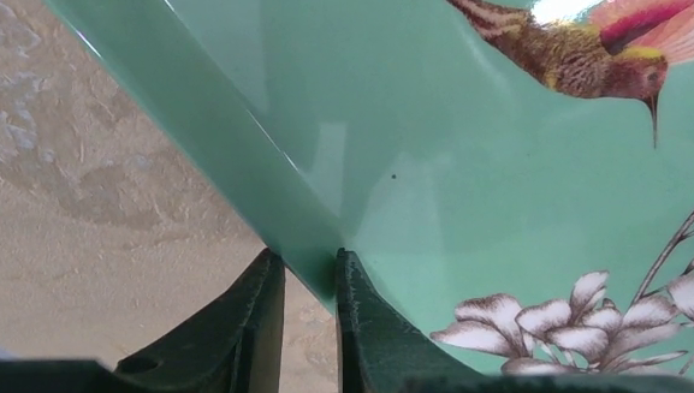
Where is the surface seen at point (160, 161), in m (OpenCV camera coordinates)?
(-0.050, -0.009, 0.138)

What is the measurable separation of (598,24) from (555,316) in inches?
4.11

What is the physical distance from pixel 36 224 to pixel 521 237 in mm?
145

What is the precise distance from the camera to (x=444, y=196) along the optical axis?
0.141 metres

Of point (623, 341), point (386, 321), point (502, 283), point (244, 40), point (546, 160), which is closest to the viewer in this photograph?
point (386, 321)

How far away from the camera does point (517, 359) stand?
19.5cm

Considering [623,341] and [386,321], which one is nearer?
[386,321]

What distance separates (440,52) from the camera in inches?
4.42

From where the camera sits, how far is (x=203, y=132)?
0.126 metres

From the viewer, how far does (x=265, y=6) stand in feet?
0.349

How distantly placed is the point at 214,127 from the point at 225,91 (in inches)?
0.40

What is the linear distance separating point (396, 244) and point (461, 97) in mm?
52

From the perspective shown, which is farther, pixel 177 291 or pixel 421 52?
pixel 177 291

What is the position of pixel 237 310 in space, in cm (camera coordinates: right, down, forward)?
(-2.0, 2.1, 9.6)

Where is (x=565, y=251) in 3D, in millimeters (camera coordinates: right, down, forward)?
(65, 16, 155)

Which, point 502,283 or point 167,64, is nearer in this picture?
point 167,64

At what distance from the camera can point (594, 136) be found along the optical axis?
127 millimetres

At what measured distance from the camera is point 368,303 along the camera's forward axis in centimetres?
10.1

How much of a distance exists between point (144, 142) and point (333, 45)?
0.058 metres

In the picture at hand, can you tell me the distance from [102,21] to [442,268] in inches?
4.49

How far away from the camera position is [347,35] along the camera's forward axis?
110mm

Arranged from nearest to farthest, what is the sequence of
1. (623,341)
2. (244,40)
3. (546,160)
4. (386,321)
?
1. (386,321)
2. (244,40)
3. (546,160)
4. (623,341)

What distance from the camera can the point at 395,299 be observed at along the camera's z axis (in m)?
0.172
